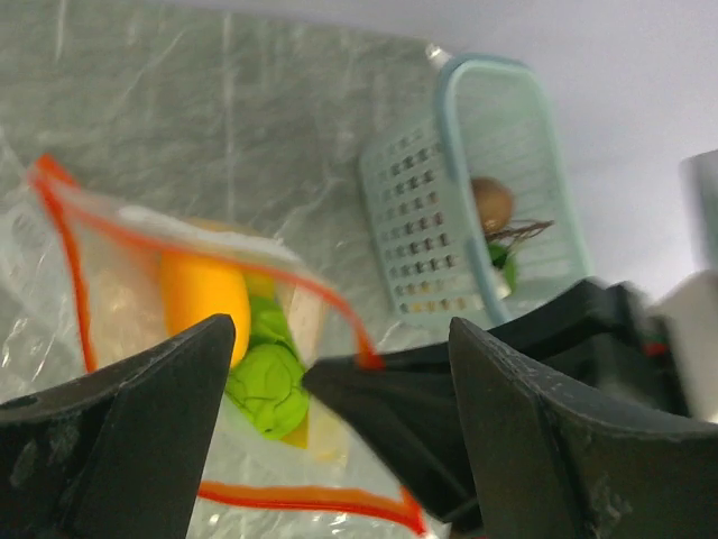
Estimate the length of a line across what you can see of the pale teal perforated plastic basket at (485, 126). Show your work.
Actual span ≈ 23.7 cm
Opposite edges: (369, 219), (562, 169)
Span in the image = sqrt((562 - 369)^2 + (219 - 169)^2) = 199 px
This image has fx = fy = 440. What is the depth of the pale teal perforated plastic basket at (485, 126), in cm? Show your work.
Distance = focal length * actual span / span in the image = 440 * 23.7 / 199 = 52.4 cm
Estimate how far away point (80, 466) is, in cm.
6.9
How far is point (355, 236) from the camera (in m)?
0.530
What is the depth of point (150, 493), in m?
0.092
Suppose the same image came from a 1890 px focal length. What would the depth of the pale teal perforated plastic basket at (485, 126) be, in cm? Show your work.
Distance = focal length * actual span / span in the image = 1890 * 23.7 / 199 = 225.1 cm
